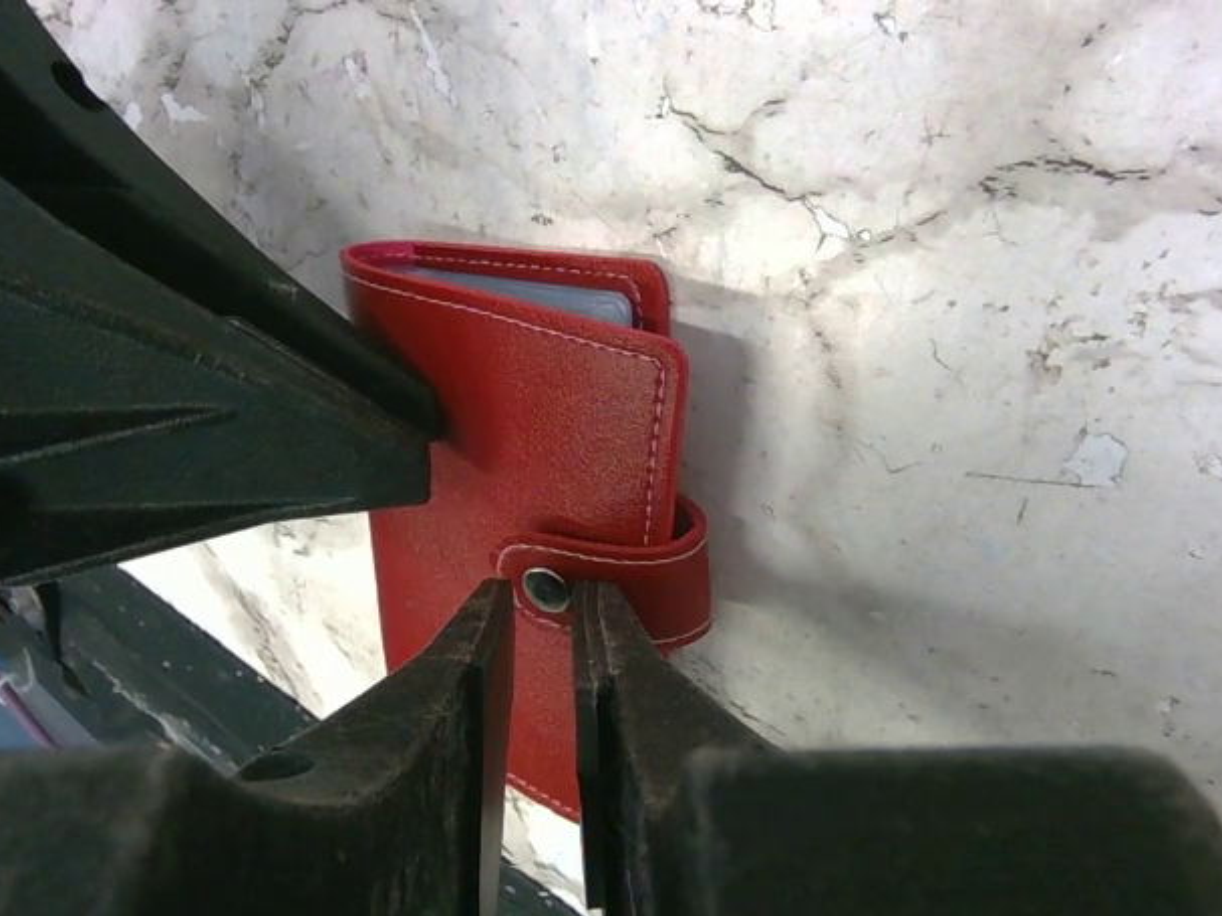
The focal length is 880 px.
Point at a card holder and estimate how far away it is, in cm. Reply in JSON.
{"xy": [528, 331], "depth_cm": 14.5}
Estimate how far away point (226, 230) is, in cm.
14.8
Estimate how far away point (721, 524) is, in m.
0.158
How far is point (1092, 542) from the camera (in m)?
0.121
